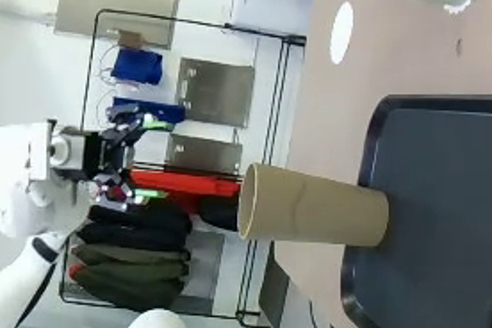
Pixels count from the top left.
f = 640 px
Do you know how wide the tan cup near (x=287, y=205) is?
7.0 cm

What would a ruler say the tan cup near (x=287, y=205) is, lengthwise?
17.0 cm

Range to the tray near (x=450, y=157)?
56.7 cm

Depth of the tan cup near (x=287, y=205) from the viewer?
66.9 cm

